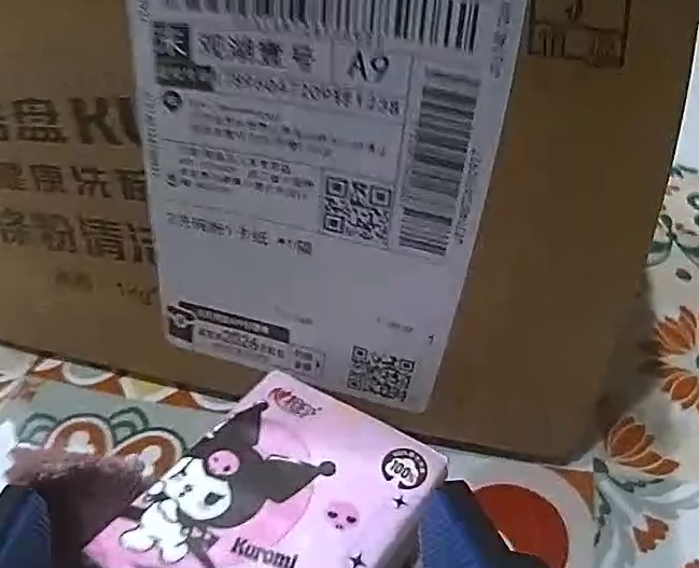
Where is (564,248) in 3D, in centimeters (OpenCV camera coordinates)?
(4.3, -0.7, 12.9)

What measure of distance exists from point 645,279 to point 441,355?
0.122 metres

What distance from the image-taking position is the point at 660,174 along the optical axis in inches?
4.48

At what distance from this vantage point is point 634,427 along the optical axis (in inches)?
7.16

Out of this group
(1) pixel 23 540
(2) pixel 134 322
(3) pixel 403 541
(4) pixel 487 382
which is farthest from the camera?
(2) pixel 134 322

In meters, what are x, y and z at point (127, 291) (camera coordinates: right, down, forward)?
(-0.059, 0.002, 0.170)

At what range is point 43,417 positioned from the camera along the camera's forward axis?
18.6 centimetres

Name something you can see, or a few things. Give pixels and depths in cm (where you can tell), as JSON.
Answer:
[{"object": "pink Kuromi tissue pack", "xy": [262, 555], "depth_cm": 12.3}, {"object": "pink towel", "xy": [63, 523]}]

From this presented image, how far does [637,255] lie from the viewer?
126 mm

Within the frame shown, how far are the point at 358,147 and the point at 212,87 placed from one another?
31 mm

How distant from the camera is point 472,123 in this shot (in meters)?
0.117

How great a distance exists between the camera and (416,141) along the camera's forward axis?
122mm

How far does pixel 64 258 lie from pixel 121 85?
0.061m

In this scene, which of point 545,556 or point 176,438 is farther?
point 176,438

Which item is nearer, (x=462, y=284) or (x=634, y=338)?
(x=462, y=284)

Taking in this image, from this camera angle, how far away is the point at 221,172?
5.39 inches

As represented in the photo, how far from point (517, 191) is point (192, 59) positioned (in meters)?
0.067

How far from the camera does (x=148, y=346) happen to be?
18.3 centimetres
